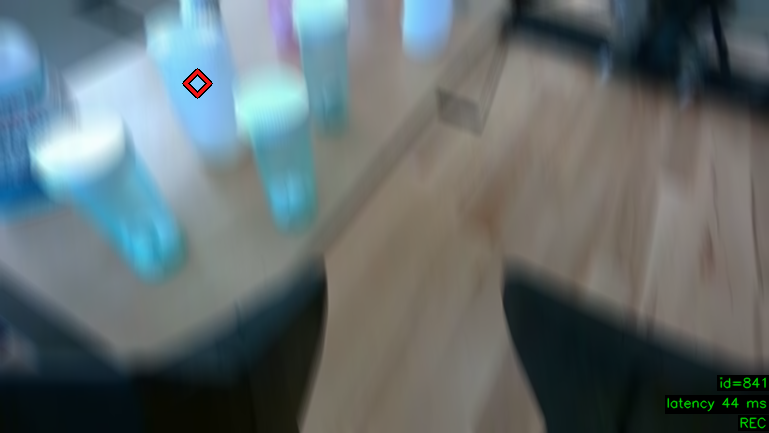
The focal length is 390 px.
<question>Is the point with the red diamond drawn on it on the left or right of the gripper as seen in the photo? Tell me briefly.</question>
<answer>Left!</answer>
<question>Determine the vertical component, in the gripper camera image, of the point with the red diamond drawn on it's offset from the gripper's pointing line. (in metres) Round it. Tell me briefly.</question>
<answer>Offset is 0.05 metres up.</answer>
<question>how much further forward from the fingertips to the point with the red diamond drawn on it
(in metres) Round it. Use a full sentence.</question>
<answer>The point with the red diamond drawn on it is 0.07 metres ahead.</answer>
